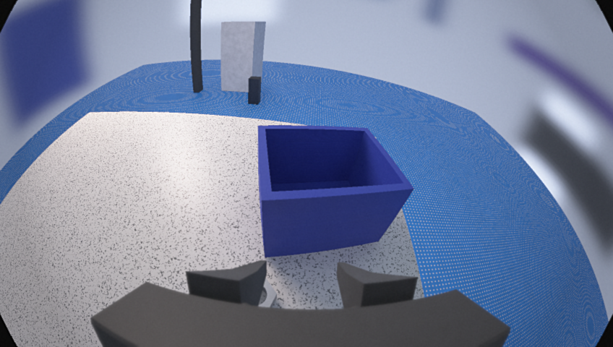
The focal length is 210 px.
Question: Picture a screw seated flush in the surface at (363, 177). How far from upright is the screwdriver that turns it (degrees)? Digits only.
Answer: 90

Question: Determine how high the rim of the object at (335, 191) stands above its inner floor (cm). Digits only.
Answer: 8.0

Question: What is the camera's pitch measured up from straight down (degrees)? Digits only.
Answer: 50

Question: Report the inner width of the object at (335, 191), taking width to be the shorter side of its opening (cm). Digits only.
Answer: 8.9

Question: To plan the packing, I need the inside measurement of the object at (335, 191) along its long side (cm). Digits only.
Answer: 11.4

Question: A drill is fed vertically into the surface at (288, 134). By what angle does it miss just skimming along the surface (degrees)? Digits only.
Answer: 0

